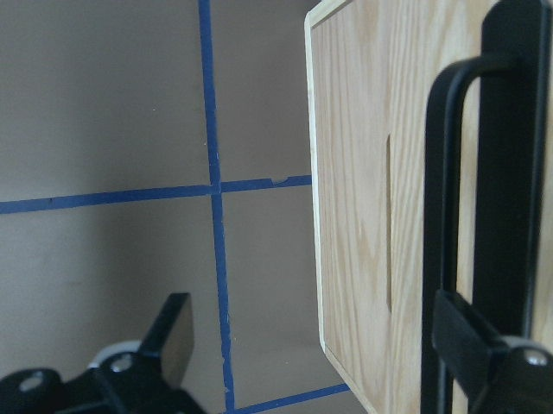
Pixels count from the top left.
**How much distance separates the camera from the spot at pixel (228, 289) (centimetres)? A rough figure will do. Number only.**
39

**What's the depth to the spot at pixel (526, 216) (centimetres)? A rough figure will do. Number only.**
14

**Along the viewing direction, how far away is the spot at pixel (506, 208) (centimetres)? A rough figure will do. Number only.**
15

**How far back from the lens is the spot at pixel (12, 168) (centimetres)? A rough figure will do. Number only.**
32

